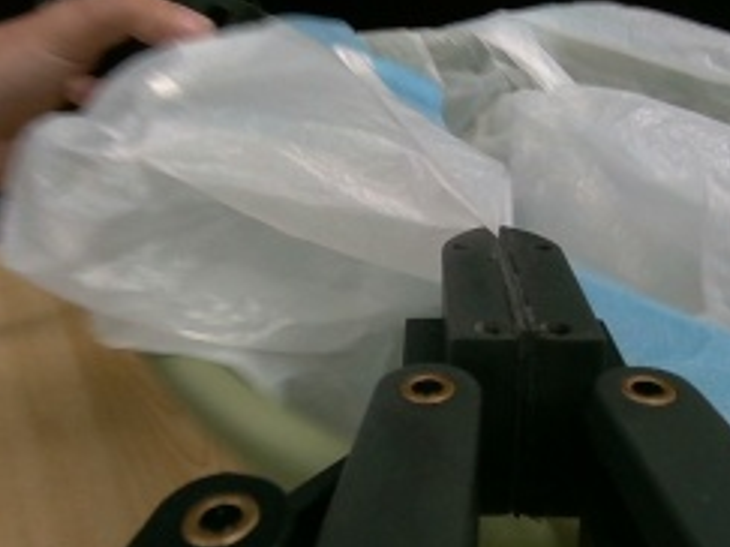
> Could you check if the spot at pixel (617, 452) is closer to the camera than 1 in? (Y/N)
N
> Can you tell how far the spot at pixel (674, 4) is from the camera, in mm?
roughly 1515 mm
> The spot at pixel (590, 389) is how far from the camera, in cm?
roughly 7.6 cm
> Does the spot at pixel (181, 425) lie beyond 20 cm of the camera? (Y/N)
Y
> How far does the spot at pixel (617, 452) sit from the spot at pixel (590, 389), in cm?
roughly 1.4 cm
